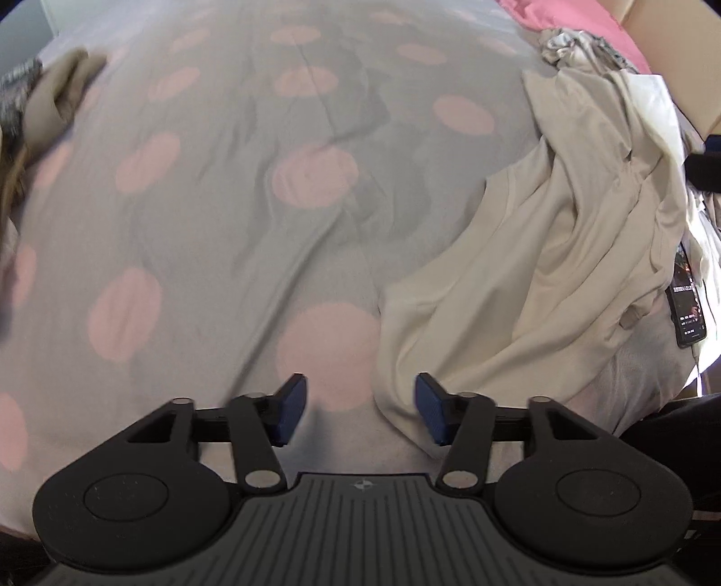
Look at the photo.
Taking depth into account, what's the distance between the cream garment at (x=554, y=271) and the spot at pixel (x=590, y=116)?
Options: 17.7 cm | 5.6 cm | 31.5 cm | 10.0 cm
31.5 cm

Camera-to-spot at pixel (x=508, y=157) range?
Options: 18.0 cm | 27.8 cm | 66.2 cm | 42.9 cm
27.8 cm

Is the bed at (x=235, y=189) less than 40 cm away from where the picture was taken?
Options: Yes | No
Yes

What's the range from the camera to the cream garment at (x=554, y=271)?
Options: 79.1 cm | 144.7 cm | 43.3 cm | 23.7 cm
23.7 cm

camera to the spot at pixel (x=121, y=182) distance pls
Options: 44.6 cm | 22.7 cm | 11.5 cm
22.7 cm

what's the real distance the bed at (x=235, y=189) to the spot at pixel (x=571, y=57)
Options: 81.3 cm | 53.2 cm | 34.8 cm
53.2 cm

